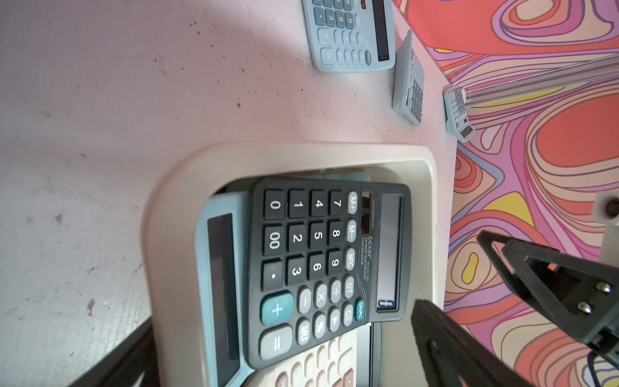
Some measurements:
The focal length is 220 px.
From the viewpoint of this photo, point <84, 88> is 15.0 cm away.
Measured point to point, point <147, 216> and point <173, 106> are 15.7 cm apart.
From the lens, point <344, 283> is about 17.0 cm away.
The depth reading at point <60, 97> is 14.3 cm.
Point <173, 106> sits 18.5 cm from the camera.
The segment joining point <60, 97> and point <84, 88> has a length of 1.4 cm.
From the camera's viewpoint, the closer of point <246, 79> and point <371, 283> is point <371, 283>.
